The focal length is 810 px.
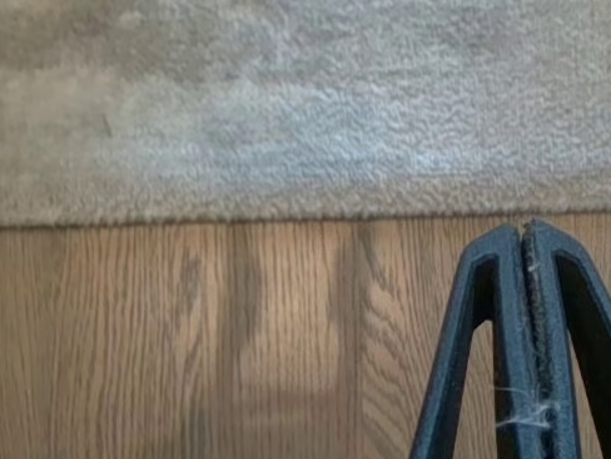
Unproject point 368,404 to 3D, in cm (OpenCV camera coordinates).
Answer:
(4.9, 13.5, 61.5)

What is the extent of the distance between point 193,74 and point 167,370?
0.233 meters

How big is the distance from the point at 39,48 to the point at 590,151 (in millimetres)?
444

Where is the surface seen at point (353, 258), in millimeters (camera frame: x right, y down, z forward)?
(39, 24, 630)

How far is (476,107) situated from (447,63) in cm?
4.1

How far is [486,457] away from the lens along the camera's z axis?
57.3 cm

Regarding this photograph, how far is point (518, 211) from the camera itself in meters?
0.567

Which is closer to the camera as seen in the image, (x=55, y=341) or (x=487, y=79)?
(x=487, y=79)

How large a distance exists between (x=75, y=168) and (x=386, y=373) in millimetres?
295

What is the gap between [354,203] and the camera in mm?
627

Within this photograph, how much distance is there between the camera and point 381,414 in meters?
0.612

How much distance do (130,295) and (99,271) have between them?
0.032 meters

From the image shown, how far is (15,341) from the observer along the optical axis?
2.272 ft

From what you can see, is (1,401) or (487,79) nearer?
(487,79)

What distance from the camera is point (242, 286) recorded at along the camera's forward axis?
2.132ft

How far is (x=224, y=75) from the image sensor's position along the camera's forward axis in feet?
2.176

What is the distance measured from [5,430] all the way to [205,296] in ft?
0.640

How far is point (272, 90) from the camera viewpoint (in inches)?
25.68

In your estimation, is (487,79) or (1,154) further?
(1,154)

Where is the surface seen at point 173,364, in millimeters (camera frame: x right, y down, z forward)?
(-100, 108, 658)

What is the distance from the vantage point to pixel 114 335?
67.2 centimetres
